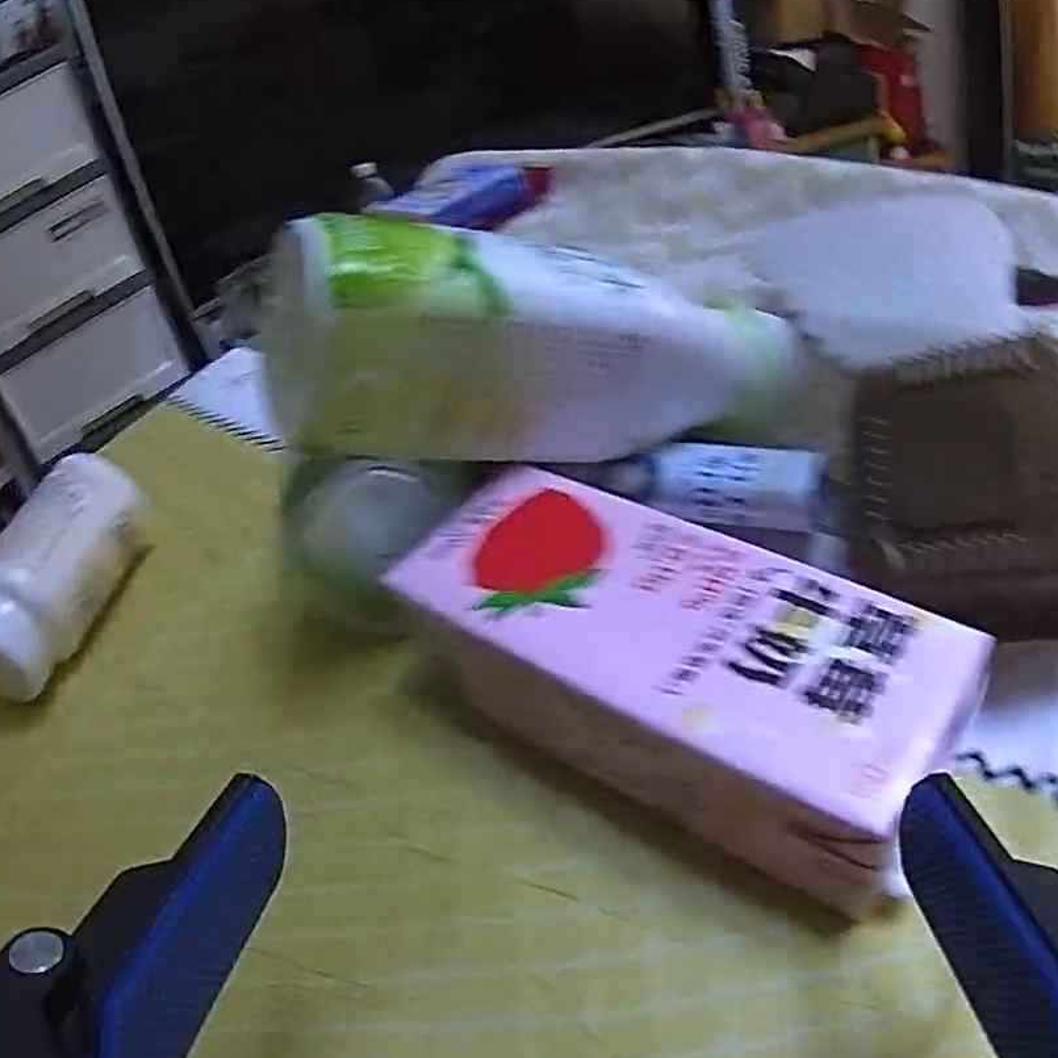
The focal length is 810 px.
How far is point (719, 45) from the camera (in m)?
1.68
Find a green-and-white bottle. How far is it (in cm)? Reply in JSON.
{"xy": [494, 359], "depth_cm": 17.2}
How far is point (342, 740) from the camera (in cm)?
19.8
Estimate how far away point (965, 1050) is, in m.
0.12
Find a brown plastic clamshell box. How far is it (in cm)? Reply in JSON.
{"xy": [994, 497], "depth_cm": 15.3}
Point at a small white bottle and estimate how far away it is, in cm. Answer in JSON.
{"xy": [54, 556], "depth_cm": 22.8}
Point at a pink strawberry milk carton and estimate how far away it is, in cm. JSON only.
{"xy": [705, 688], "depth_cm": 14.4}
